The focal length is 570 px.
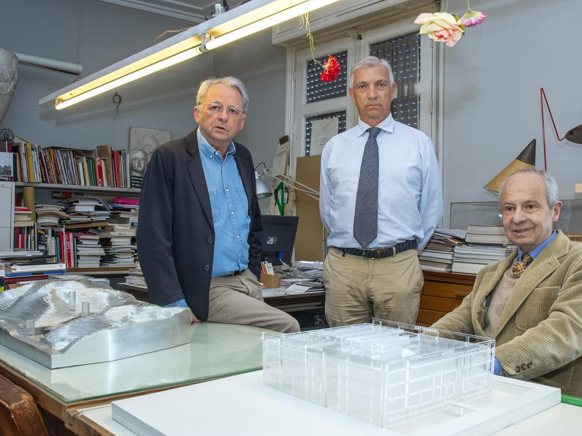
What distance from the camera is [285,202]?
5553mm

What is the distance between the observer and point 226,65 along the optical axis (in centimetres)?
648

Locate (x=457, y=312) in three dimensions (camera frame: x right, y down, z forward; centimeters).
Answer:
(56, 32, 193)

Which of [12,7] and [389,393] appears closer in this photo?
[389,393]

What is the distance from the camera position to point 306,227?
5284 mm

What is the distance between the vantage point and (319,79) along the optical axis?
213 inches

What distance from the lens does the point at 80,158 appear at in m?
5.31

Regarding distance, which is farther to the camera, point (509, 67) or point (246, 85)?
point (246, 85)

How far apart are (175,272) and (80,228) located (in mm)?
3298

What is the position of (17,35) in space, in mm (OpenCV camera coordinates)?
(-2500, -1674, 5284)

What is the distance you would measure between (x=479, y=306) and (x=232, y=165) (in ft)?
3.77

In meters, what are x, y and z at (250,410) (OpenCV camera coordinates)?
(-0.07, 0.32, 0.96)

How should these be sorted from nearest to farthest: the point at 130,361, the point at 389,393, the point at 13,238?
the point at 389,393, the point at 130,361, the point at 13,238

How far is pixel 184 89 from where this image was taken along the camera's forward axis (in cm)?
642

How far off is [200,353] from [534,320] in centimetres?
99

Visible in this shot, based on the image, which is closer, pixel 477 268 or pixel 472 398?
pixel 472 398

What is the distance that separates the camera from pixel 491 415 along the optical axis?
0.94 m

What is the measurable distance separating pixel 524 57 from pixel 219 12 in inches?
89.9

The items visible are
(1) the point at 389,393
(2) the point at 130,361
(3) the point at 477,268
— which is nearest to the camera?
(1) the point at 389,393

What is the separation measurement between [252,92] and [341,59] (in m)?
1.34

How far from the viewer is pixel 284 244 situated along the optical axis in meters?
3.83

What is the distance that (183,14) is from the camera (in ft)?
20.5

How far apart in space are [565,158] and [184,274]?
261 cm
